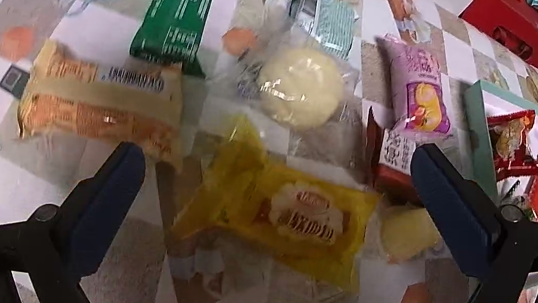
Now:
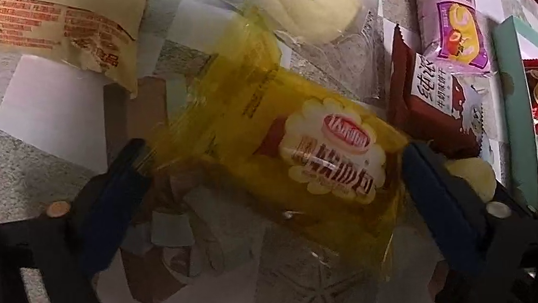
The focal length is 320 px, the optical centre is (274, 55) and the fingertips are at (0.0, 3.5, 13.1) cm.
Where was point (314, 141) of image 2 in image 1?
[290, 210]
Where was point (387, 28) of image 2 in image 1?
[365, 108]
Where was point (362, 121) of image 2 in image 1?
[324, 192]
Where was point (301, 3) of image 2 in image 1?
[295, 101]
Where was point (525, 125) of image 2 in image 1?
[487, 174]
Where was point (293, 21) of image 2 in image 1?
[289, 114]
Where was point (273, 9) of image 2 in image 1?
[275, 106]
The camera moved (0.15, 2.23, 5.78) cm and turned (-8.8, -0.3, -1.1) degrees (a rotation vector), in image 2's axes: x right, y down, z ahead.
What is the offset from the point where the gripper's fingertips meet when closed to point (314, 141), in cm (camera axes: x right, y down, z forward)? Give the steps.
Same point in image 1: (290, 210)
Lens distortion: too large to triangulate
Estimated depth ≈ 10.3 cm
Right of the camera = (x - centre x) · depth / focal length = (314 - 274) · 10.3 / 320 = 1.3 cm
Down from the camera = (y - centre y) · depth / focal length = (141 - 55) · 10.3 / 320 = 2.8 cm
Offset = (right, down, depth) - fingertips = (1.3, 2.8, 10.3) - (0.0, 3.5, 13.1) = (1.3, -0.7, -2.8) cm
Between the fingers? maybe
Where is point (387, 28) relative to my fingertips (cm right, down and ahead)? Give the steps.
Same point in image 1: (365, 108)
Lens distortion: too large to triangulate
Estimated depth ≈ 20.0 cm
Right of the camera ≈ 7.4 cm
Down from the camera ≈ -1.8 cm
Offset = (right, down, depth) - fingertips = (7.4, -1.8, 20.0) - (0.0, 3.5, 13.1) = (7.4, -5.3, 6.9) cm
Between the fingers? no
